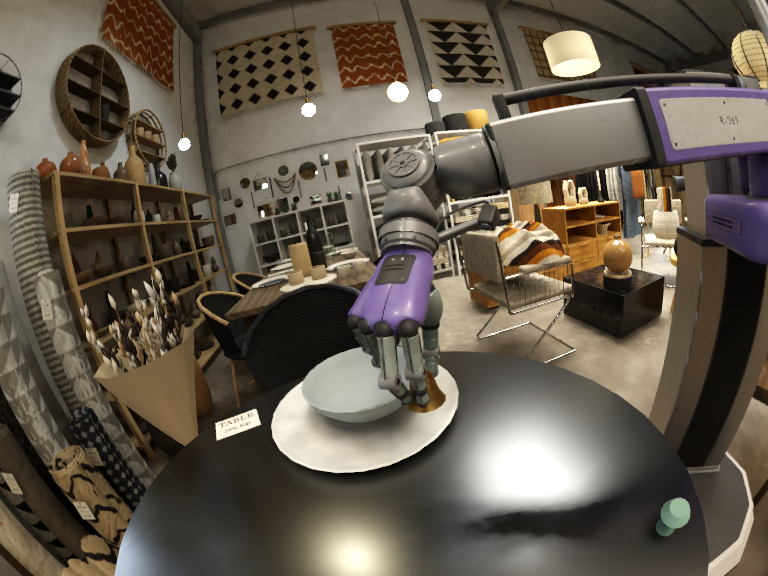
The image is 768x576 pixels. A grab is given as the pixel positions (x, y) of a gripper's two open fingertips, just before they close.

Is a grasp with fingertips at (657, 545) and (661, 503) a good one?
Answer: Yes

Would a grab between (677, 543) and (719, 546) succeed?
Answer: No

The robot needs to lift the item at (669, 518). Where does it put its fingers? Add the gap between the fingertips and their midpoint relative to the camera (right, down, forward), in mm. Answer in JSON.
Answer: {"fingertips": [[649, 510], [685, 537]], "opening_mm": 57, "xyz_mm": [272, 226, 131]}

